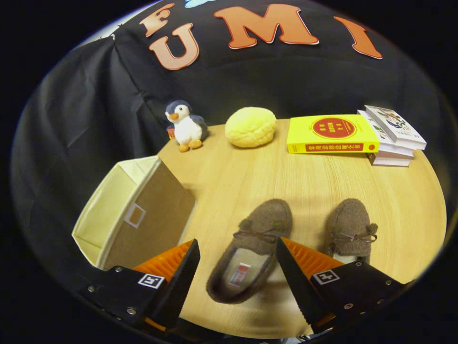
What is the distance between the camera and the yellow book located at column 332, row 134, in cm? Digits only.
35.2
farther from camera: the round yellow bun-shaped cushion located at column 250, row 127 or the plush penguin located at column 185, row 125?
plush penguin
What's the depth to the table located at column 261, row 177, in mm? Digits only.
396
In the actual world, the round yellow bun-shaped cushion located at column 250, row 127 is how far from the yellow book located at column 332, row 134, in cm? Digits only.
23.3
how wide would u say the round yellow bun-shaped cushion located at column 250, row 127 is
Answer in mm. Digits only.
157
